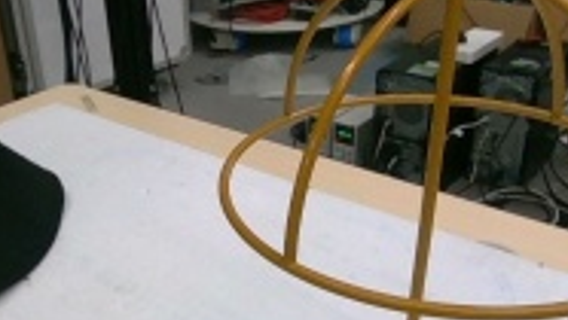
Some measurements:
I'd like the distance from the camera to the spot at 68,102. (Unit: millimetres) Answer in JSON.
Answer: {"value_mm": 831}
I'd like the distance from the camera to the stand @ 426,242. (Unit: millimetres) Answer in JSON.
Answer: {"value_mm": 264}
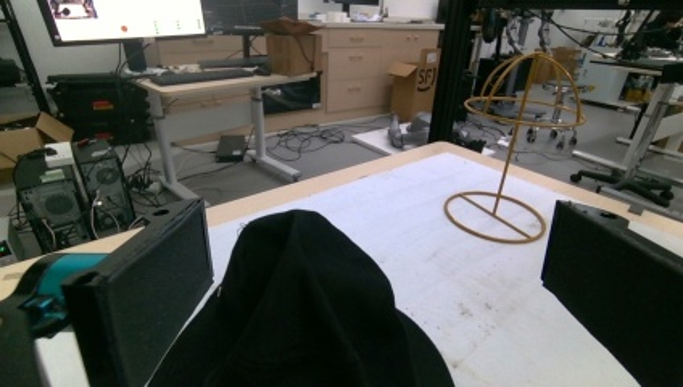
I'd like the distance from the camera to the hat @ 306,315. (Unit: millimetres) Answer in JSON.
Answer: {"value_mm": 203}
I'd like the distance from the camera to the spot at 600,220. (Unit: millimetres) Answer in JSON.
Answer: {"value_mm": 77}
